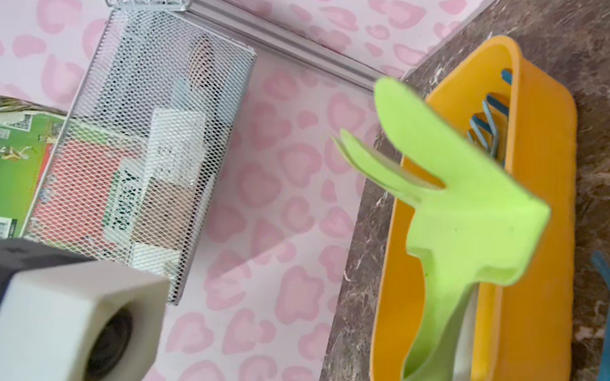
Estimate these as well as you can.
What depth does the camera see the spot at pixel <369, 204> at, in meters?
0.66 meters.
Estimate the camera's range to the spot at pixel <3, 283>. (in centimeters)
It's roughly 11 centimeters from the lens.
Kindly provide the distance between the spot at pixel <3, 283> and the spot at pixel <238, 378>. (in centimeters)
66 centimeters or so.
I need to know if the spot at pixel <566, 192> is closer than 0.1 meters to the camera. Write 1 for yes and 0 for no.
0
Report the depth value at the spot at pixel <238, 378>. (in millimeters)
715 millimeters.
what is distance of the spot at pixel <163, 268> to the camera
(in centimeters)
That's 60 centimeters.
